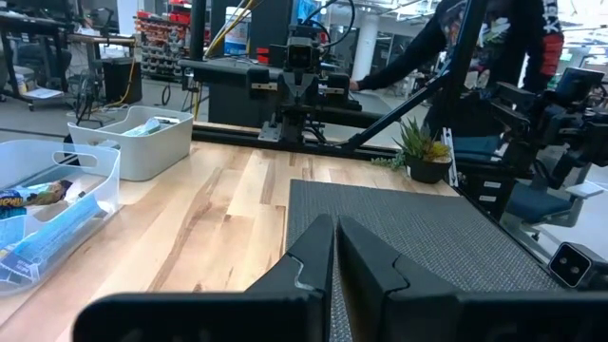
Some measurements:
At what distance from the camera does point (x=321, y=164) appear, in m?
0.586 meters or so.

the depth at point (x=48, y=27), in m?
3.179 meters from the camera.

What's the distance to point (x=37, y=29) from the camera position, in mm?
Its depth is about 3171 millimeters.

